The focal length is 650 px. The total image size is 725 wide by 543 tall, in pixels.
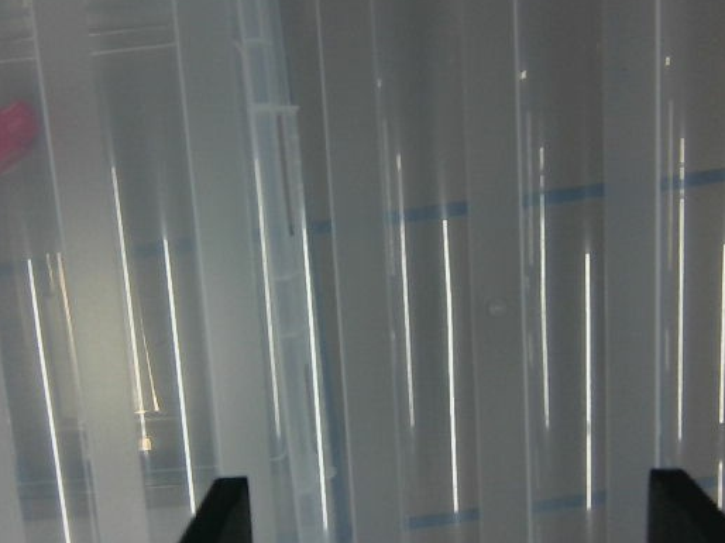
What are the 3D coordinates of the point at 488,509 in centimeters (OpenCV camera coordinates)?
(6.2, 11.7, 32.0)

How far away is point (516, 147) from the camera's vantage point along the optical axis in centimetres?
29.0

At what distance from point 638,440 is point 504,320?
8.9 centimetres

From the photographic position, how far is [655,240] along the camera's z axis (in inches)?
11.58

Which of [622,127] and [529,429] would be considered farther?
[529,429]

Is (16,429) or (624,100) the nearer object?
(624,100)

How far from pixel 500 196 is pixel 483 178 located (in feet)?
0.038

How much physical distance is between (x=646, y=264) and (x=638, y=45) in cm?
9.9

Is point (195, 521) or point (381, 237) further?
point (381, 237)

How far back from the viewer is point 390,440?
31.5 centimetres

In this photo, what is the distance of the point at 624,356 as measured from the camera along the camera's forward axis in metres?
0.304

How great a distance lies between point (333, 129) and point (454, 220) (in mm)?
69

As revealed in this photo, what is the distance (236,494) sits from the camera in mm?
139

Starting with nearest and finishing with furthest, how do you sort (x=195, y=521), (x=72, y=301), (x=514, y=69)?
(x=195, y=521) < (x=514, y=69) < (x=72, y=301)

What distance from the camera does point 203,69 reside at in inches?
11.37

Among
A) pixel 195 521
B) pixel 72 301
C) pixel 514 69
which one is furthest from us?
pixel 72 301

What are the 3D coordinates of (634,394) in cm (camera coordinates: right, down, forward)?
(13.0, 5.9, 30.7)

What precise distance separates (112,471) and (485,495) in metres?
0.179

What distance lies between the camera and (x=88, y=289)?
30.5 cm

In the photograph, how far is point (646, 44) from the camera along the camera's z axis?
0.280 m

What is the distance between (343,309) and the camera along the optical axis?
0.305 metres

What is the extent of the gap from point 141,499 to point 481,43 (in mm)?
266

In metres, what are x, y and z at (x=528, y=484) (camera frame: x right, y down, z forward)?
(0.081, 0.104, 0.317)
